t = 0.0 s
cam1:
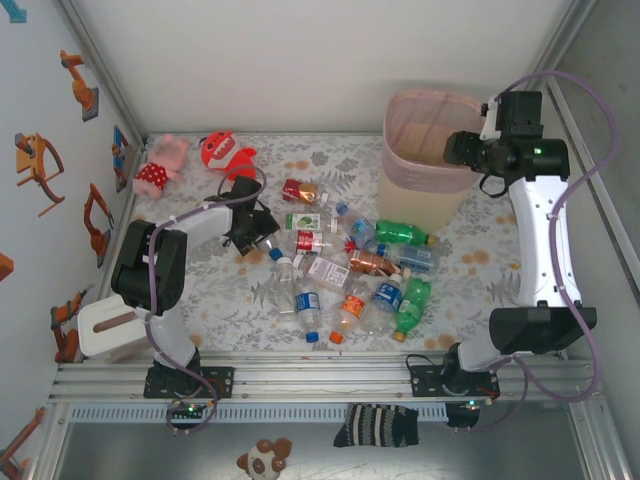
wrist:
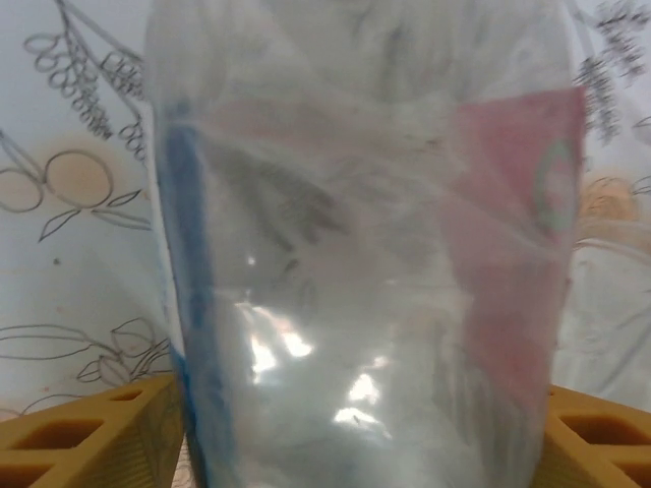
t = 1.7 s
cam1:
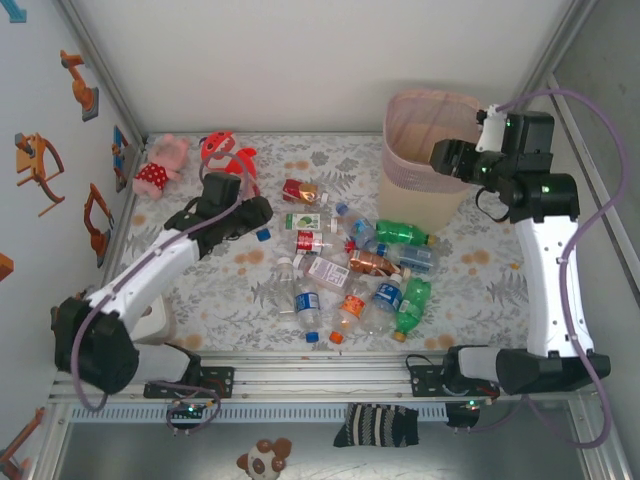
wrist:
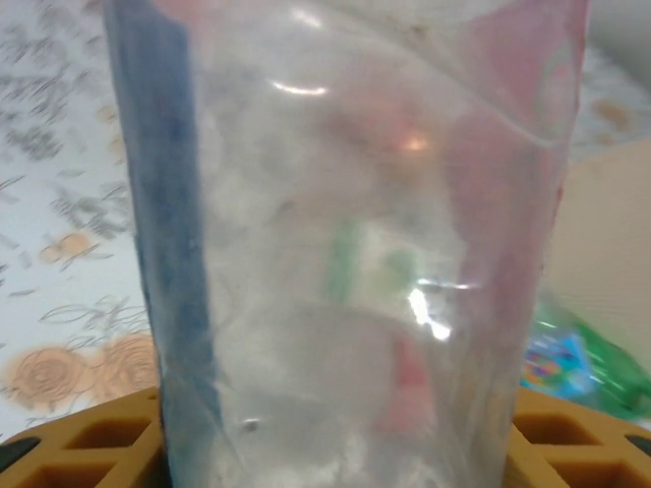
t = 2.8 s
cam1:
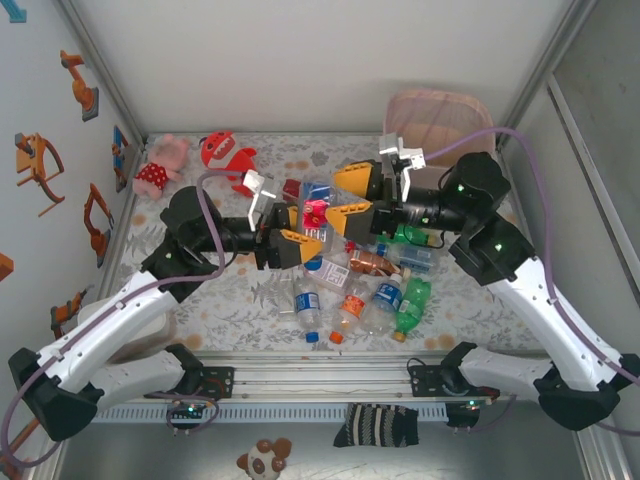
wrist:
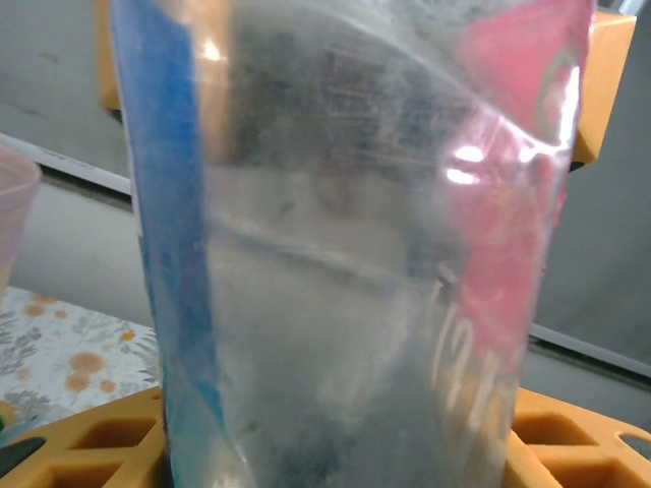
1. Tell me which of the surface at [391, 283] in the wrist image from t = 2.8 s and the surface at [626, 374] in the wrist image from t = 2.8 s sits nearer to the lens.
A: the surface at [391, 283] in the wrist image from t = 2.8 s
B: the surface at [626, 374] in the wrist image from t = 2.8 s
A
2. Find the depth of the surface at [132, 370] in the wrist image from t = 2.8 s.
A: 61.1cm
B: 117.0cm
A
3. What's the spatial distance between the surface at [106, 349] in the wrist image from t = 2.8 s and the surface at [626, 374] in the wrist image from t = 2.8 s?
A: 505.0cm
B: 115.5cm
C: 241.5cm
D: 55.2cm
B
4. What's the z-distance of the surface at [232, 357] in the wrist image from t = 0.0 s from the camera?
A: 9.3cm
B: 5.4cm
A
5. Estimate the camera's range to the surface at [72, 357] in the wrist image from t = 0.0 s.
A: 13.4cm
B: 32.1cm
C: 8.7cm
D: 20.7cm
C
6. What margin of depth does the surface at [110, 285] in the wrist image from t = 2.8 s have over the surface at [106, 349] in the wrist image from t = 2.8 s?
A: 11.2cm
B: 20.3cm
B
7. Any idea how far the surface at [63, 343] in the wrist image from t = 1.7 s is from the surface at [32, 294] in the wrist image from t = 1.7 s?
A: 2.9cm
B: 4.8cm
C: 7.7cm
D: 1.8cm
A
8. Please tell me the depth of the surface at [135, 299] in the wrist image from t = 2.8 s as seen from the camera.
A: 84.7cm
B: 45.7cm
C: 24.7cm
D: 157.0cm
A
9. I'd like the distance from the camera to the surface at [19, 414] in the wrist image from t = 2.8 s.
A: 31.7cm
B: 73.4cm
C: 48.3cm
C
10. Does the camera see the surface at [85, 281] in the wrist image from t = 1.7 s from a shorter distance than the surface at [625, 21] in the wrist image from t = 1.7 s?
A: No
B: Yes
B
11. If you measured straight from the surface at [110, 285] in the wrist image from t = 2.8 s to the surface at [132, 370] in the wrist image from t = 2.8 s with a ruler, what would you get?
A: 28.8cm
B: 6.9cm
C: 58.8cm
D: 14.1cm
A
